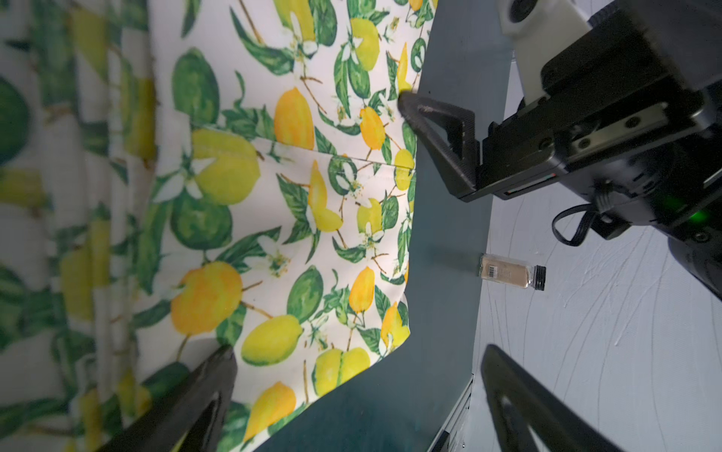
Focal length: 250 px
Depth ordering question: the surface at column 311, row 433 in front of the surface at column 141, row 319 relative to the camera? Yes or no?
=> no
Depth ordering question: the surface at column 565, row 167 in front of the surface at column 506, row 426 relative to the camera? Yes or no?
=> no
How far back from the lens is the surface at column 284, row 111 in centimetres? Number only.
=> 10.3
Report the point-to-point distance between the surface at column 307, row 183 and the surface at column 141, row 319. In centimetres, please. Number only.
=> 7.1
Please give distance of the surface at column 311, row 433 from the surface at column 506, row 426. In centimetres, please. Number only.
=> 11.4
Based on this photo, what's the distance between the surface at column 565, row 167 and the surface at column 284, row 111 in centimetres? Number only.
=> 15.8
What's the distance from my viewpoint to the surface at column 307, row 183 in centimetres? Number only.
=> 11.4
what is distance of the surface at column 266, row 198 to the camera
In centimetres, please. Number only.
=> 9.7
